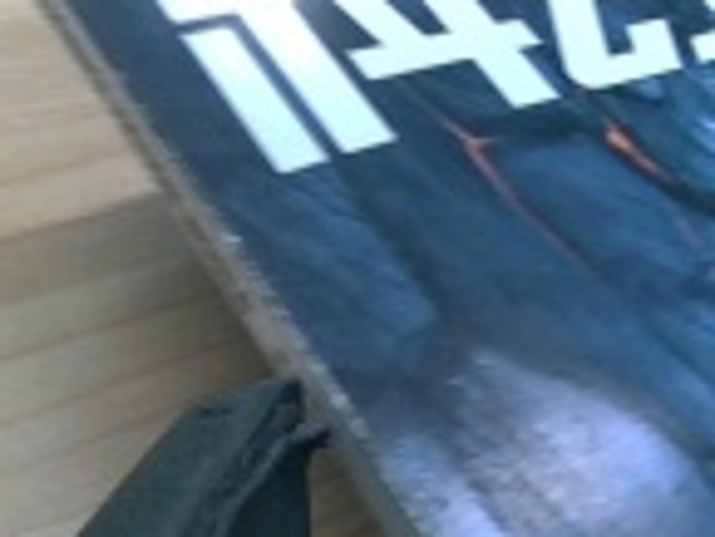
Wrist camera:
**Question:** what depth is the spot at [613, 258] at
I need it in centimeters.
**Answer:** 11.8cm or so.

**Question:** Estimate how far from the lens the spot at [648, 120] is. I need it in centimeters.
**Answer:** That's 13.5cm.

**Question:** Taking depth into account, what's the distance between the spot at [599, 115] and the spot at [613, 258], in centimeters?
**Answer:** About 2.3cm apart.

**Question:** Let me know whether the spot at [189, 150] is farther from the camera than 20cm. Yes or no?
**Answer:** No

**Question:** In this image, which is closer: the spot at [2, 367] or the spot at [574, 145]?
**Answer:** The spot at [574, 145] is closer.

**Question:** Compute the depth of the spot at [599, 115] in camera coordinates. I need it in centimeters.
**Answer:** 13.3cm.

**Question:** From where this photo was taken, how far away is the spot at [638, 214], in centimeters?
**Answer:** That's 12.4cm.

